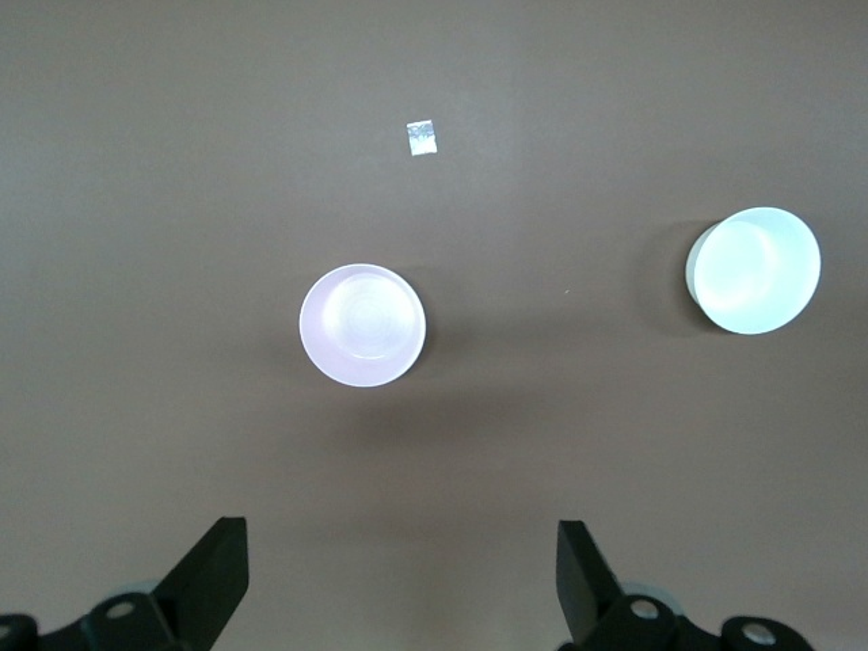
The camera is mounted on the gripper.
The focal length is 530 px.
fingertips to the white bowl @ (362, 315) along approach axis (metres): 0.381
fingertips to the small white scrap @ (421, 132) along approach axis (metres): 0.360
end effector lateral offset to the white bowl @ (362, 315) (metres): left: 0.068
